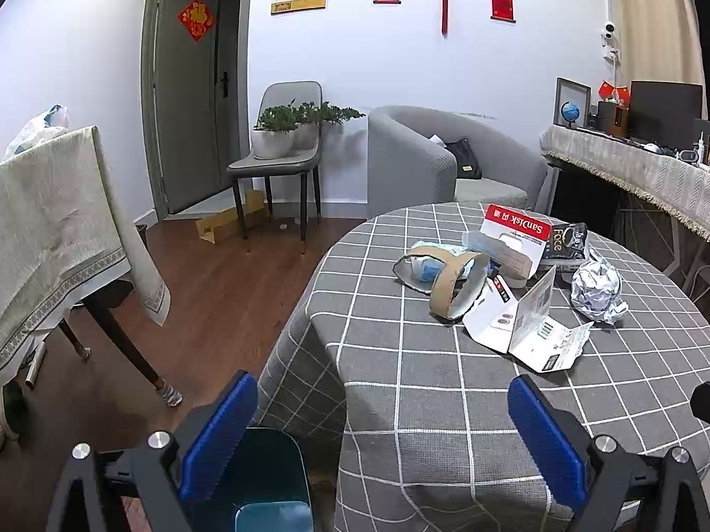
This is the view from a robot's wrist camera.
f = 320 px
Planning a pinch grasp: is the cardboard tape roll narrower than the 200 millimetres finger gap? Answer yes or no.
yes
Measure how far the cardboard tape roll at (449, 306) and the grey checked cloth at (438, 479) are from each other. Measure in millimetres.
135
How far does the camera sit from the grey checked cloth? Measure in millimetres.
140
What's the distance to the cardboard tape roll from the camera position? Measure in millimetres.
242
